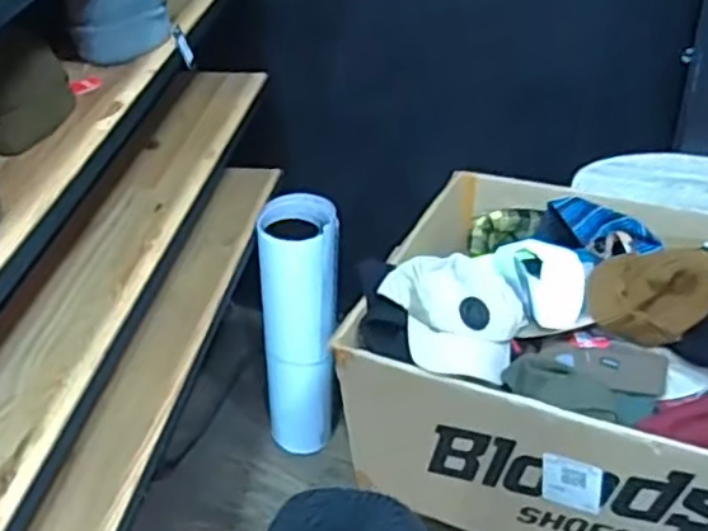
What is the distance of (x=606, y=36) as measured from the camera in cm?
145.8

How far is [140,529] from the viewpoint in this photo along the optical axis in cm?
165.9

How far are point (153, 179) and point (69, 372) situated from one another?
42.4 cm

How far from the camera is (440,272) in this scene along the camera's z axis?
3.615ft

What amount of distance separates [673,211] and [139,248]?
32.92 inches

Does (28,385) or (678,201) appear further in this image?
(678,201)

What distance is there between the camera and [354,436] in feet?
4.077

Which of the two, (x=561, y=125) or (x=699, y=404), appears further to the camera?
(x=561, y=125)

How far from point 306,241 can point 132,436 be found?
528 mm

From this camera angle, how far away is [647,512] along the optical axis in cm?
102.3

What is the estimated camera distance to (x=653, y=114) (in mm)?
1474

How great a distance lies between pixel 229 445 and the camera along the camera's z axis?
6.214 ft

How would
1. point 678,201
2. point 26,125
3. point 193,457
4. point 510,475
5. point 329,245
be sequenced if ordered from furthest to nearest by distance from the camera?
point 193,457, point 329,245, point 678,201, point 510,475, point 26,125

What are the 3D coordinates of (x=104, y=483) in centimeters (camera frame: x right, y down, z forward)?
(-34.7, 30.4, 113.3)

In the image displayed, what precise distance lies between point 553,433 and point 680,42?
29.79 inches

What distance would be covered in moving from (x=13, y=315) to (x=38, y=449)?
0.762 feet

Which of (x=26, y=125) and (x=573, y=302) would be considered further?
(x=573, y=302)

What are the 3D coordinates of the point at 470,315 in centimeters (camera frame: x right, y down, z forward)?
(15.7, 6.7, 107.9)

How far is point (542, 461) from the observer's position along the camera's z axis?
1.067 m

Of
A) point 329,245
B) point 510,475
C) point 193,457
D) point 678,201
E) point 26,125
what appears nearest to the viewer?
point 26,125

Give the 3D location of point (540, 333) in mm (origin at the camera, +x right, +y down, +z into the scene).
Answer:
(269, 98, 1159)

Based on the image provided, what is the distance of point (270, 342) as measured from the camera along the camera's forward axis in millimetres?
1726

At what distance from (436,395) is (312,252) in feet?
1.588
